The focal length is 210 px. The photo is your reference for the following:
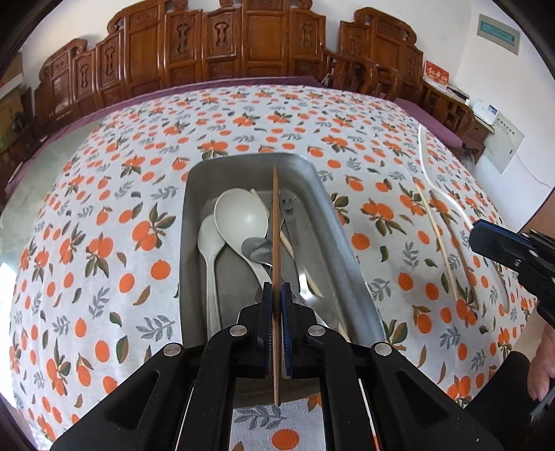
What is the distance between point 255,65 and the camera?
90.7 centimetres

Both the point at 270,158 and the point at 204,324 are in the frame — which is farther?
the point at 270,158

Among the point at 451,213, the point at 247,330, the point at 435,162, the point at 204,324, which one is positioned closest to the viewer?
the point at 247,330

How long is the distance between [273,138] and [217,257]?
0.751 ft

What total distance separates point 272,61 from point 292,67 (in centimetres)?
12.3

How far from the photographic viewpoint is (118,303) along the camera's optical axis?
15.6 centimetres

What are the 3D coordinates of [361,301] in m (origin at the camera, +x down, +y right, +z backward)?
(0.047, 0.061, -0.140)

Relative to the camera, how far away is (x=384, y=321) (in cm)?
16.9

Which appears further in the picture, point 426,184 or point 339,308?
point 426,184

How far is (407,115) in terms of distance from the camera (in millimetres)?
536

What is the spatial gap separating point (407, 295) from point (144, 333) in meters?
0.255

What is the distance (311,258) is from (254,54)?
1.231m

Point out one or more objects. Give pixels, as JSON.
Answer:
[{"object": "brown chopstick", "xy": [276, 221]}]

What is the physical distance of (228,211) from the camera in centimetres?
19.0

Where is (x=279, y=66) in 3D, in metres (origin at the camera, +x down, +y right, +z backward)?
(-0.965, 0.012, -0.934)

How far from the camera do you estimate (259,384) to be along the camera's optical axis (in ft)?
0.437

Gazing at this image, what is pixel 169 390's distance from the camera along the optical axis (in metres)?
0.047

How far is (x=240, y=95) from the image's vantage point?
45.5 cm
